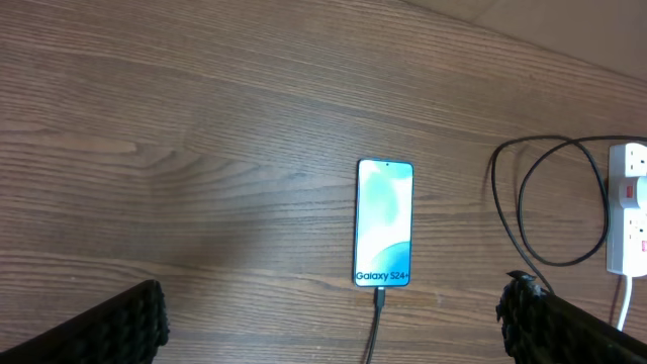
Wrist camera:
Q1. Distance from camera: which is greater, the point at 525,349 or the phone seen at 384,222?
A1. The phone seen at 384,222

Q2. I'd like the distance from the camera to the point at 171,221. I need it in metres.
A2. 0.355 metres

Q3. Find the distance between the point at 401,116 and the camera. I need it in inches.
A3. 17.2 inches

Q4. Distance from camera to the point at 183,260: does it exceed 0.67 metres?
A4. Nope

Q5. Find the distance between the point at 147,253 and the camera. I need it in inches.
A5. 13.7 inches

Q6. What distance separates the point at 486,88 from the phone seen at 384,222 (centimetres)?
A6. 25.5 centimetres

